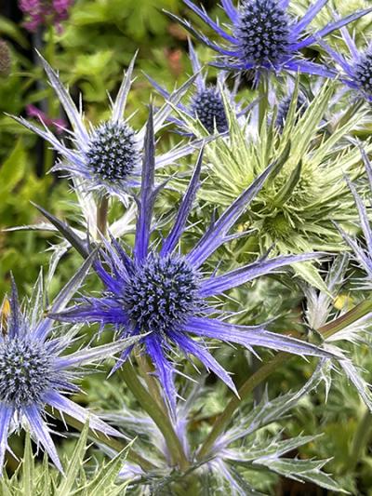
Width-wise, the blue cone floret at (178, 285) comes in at eight centimetres.
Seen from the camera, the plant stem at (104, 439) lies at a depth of thirty-one centimetres.
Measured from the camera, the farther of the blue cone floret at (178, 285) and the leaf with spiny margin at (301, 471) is the leaf with spiny margin.
